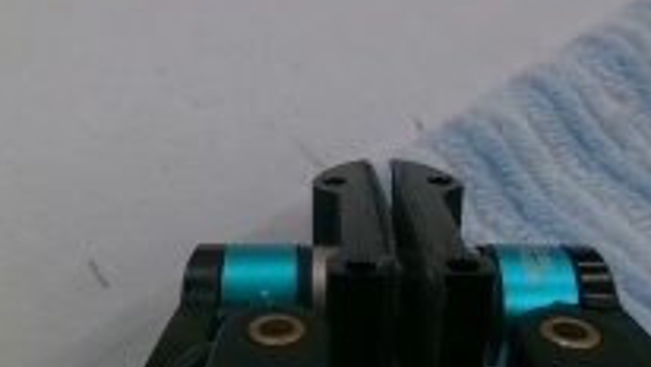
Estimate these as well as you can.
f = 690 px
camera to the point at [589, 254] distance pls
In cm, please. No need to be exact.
8
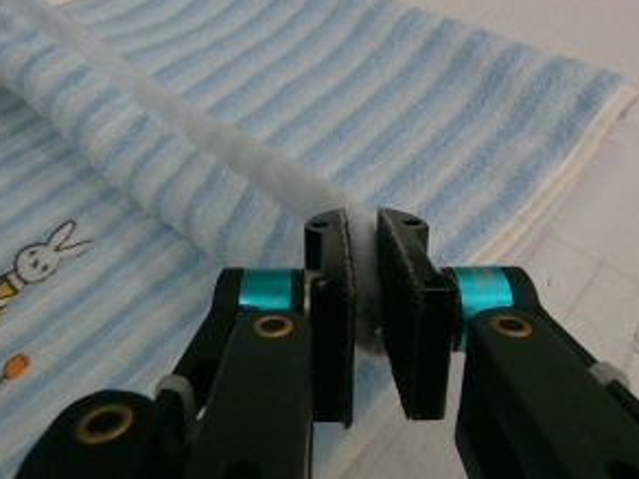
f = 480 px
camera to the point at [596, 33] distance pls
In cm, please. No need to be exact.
24
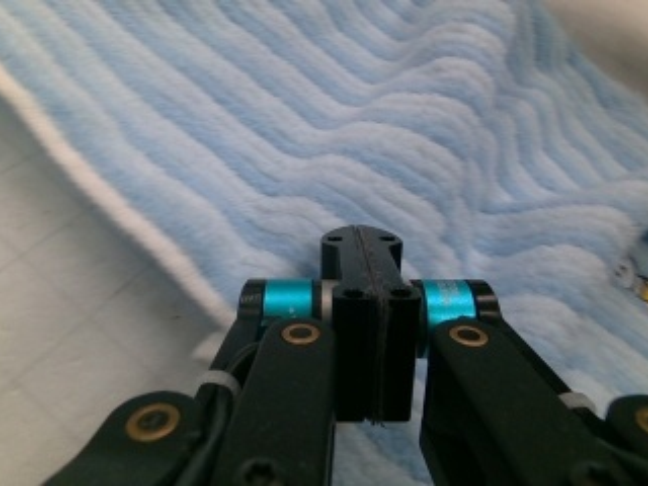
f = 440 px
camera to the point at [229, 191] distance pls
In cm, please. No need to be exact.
11
